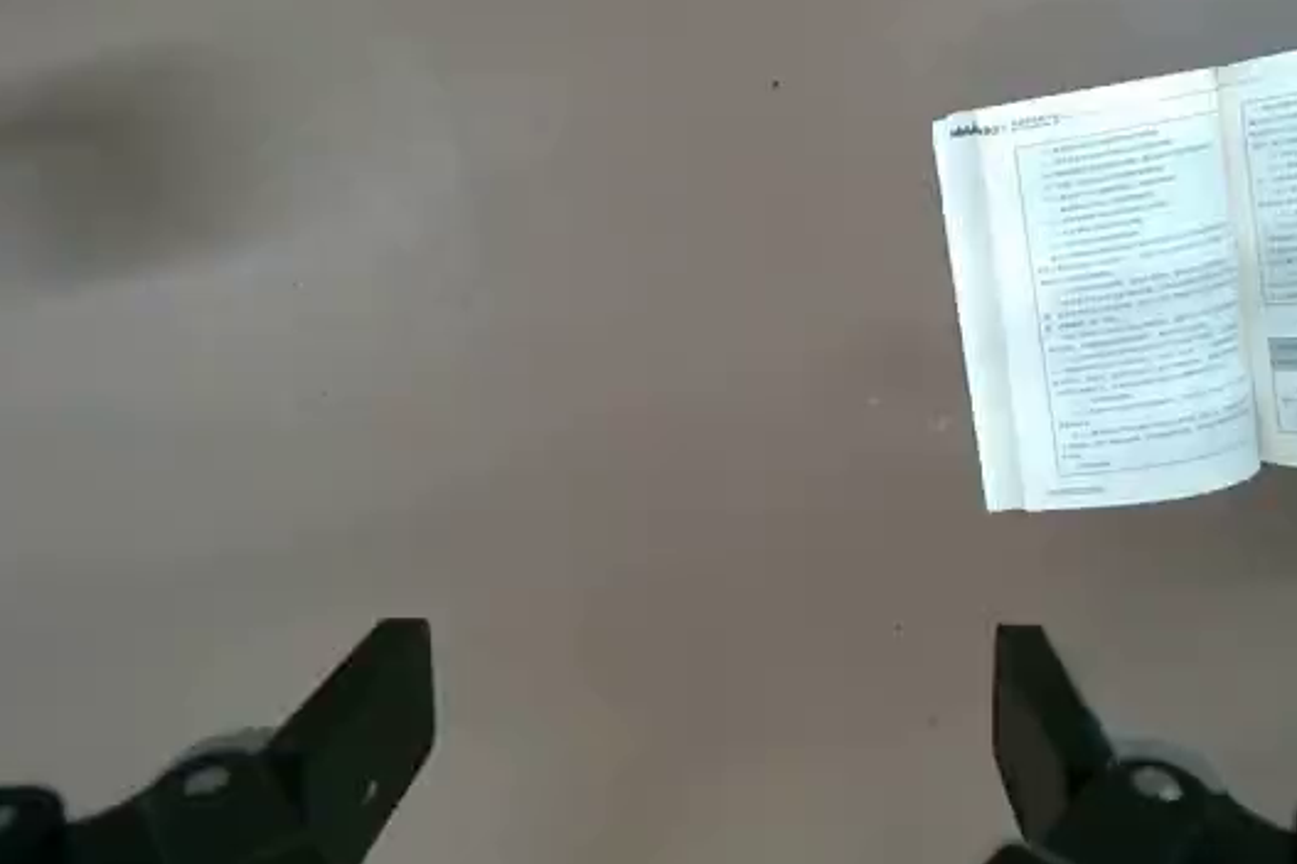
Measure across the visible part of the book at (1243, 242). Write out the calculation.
Real span ≈ 23.7 cm
Edges: (1213, 70), (1283, 462)
Span in pixels = √((1283 − 1213)² + (462 − 70)²) = 398 px
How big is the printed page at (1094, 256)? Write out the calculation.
Real span ≈ 23.6 cm
Edges: (1072, 94), (1129, 504)
Span in pixels = √((1129 − 1072)² + (504 − 94)²) = 414 px
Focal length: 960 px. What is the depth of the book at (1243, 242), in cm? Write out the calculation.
Distance from the camera = focal length × real span ÷ span in pixels = 960 × 23.7 ÷ 398 = 57.2 cm
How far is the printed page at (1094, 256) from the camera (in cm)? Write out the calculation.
Distance from the camera = focal length × real span ÷ span in pixels = 960 × 23.6 ÷ 414 = 54.7 cm
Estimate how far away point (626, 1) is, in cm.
53.3
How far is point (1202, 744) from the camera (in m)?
0.615
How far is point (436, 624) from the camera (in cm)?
58.6
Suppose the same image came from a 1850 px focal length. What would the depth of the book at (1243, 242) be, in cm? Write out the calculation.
Distance from the camera = focal length × real span ÷ span in pixels = 1850 × 23.7 ÷ 398 = 110.2 cm
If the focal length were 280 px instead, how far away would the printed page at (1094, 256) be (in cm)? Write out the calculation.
Distance from the camera = focal length × real span ÷ span in pixels = 280 × 23.6 ÷ 414 = 16.0 cm
